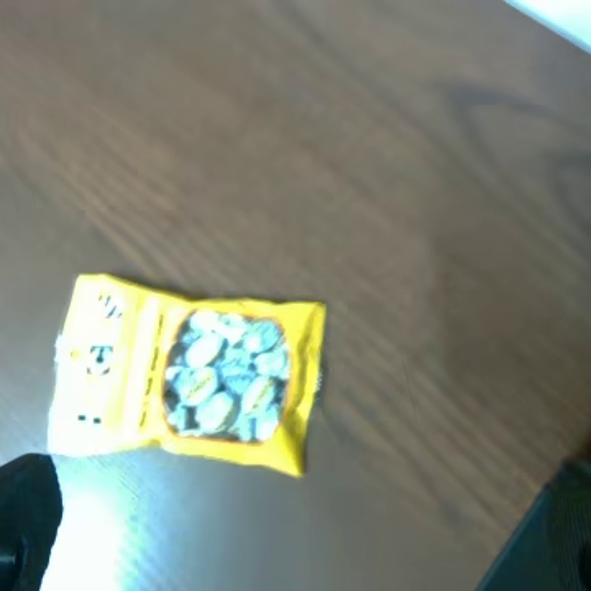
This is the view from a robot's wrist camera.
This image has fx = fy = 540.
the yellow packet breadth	9.4 cm.
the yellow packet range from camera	33.0 cm.
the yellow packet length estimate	17.2 cm.
